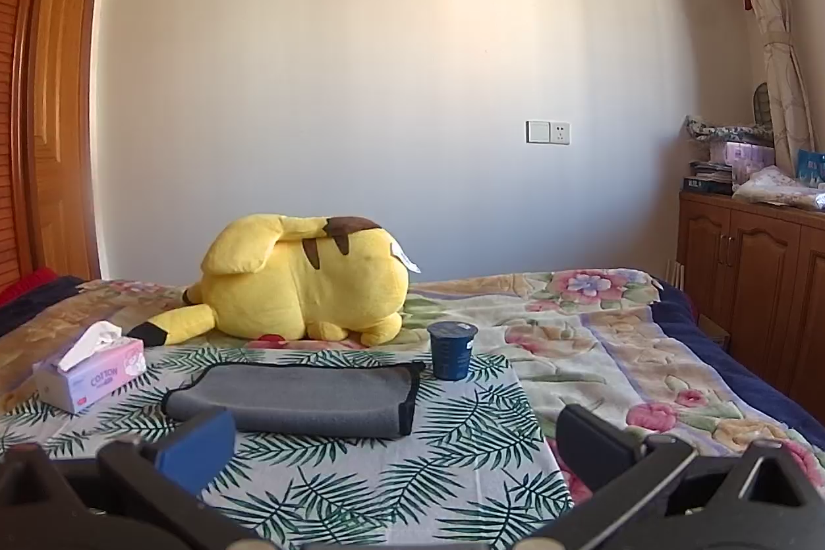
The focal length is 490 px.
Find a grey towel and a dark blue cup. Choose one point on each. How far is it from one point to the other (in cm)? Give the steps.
Grey towel: pixel (269, 399), depth ≈ 56.5 cm
Dark blue cup: pixel (452, 336), depth ≈ 63.1 cm
Offset in the image plane ≈ 23.6 cm
Depth offset = 63.1 − 56.5 = 6.6 cm
Straight-line distance = √(offset in the image plane² + depth offset²) = √(23.6² + 6.6²) = 24.5 cm
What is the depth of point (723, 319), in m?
1.422
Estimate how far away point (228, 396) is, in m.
0.569
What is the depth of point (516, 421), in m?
0.536
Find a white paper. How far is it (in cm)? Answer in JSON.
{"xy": [100, 334], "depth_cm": 58.4}
